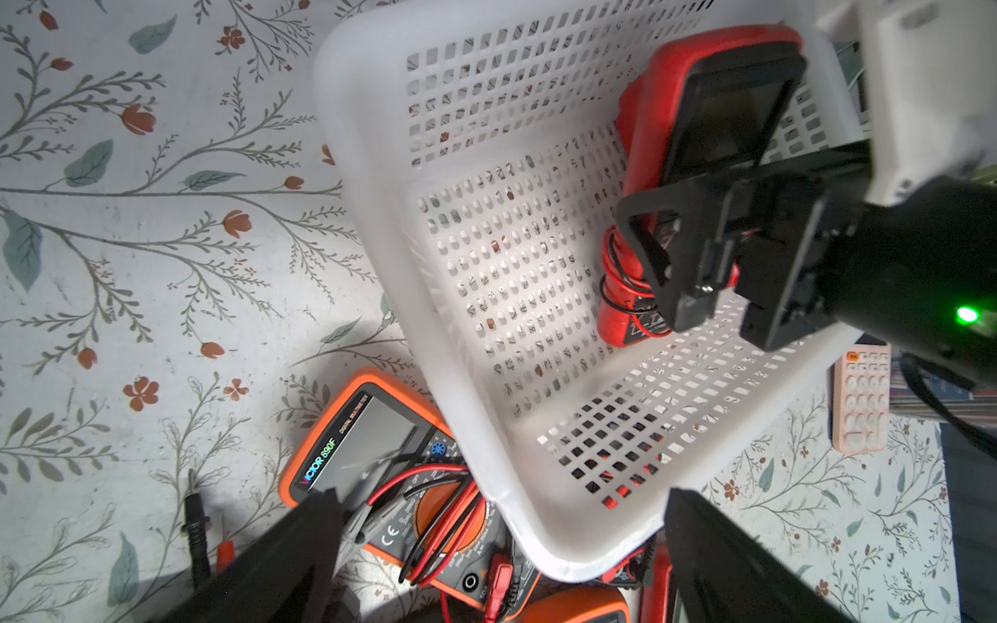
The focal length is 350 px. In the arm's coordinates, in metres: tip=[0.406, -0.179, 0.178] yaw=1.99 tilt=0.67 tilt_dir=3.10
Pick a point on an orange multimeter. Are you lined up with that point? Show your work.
Orange multimeter: pixel (377, 459)
Going straight down, the gripper lands at: (431, 426)
Gap right in the image ~ -0.031 m
Gap up in the image ~ -0.016 m
Image right, in the arm's axes = (cos(yaw), sin(yaw)) = (cos(1.99), sin(1.99)) = (-0.407, 0.913)
Image up, in the arm's axes = (-sin(yaw), cos(yaw)) = (-0.913, -0.407)
Move = gap right * image right + gap up * image up = -0.031 * (-0.407, 0.913) + (-0.016) * (-0.913, -0.407) = (0.027, -0.022) m
New position = tip + move = (0.406, -0.179) + (0.027, -0.022) = (0.433, -0.201) m
Distance to move = sqrt(0.027**2 + (-0.022)**2) = 0.035 m
Lined up (within 0.02 m)? 0.035 >= 0.02, so no
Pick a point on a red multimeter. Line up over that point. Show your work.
Red multimeter: pixel (695, 91)
Going straight down, the gripper lands at: (431, 426)
Gap right in the image ~ 0.097 m
Gap up in the image ~ 0.146 m
Image right, in the arm's axes = (cos(yaw), sin(yaw)) = (cos(1.99), sin(1.99)) = (-0.407, 0.913)
Image up, in the arm's axes = (-sin(yaw), cos(yaw)) = (-0.913, -0.407)
Move = gap right * image right + gap up * image up = 0.097 * (-0.407, 0.913) + 0.146 * (-0.913, -0.407) = (-0.173, 0.029) m
New position = tip + move = (0.406, -0.179) + (-0.173, 0.029) = (0.233, -0.150) m
Distance to move = sqrt((-0.173)**2 + 0.029**2) = 0.175 m
Already lined up (within 0.02 m)? 0.175 >= 0.02, so no
